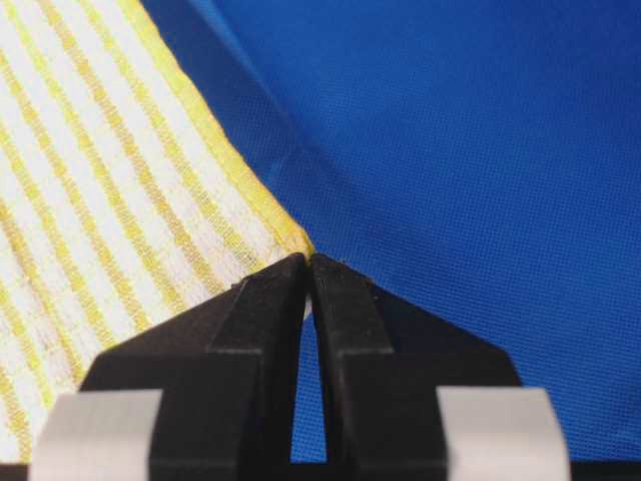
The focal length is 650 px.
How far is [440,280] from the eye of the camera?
22.8 cm

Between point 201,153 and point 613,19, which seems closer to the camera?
point 201,153

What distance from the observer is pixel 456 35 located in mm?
255

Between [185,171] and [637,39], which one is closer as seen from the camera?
[185,171]

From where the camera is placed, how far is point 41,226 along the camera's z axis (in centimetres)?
21.1

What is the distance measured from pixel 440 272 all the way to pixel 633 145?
3.46 inches

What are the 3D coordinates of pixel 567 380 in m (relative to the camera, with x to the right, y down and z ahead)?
(0.084, 0.044, 0.217)

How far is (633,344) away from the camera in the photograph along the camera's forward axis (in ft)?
0.72

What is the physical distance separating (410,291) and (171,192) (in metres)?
0.09

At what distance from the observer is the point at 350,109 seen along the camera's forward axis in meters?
0.25

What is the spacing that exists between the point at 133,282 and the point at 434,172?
0.11 metres

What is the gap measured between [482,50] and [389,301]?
0.568 feet

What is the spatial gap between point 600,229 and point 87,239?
176 millimetres

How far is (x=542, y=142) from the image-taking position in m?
0.24

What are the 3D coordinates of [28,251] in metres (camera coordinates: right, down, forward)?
(-0.092, 0.000, 0.209)

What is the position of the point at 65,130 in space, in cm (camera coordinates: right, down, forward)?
(-8.5, -4.0, 22.0)

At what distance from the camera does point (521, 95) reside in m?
0.25

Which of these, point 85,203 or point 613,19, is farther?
point 613,19

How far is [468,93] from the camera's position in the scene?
0.25m

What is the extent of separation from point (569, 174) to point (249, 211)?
0.12 meters

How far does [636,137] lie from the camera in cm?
24.1
